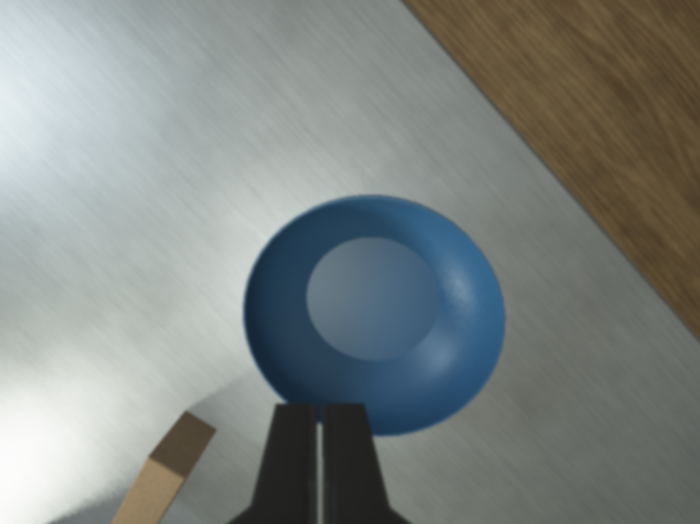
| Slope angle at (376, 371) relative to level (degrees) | 32° |
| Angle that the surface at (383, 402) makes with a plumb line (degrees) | 36° |
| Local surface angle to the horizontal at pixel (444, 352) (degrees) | 39° |
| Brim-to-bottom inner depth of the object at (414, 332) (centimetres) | 3.6 centimetres |
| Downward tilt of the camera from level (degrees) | 74° |
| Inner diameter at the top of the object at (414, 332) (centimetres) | 12.0 centimetres |
